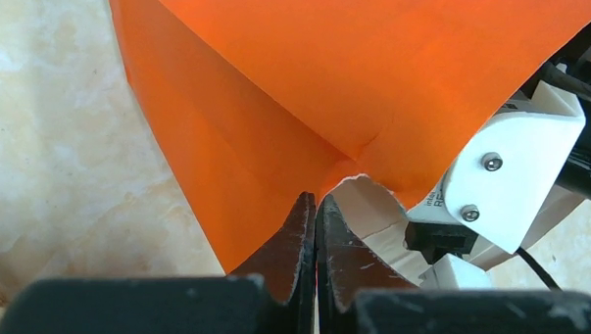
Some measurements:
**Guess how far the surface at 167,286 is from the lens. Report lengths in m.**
about 0.035 m

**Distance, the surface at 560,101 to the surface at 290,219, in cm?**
about 8.9 cm

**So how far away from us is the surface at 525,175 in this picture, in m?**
about 0.121 m

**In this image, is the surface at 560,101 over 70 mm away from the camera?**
yes

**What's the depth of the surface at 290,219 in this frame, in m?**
about 0.119 m

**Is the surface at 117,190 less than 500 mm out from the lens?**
yes

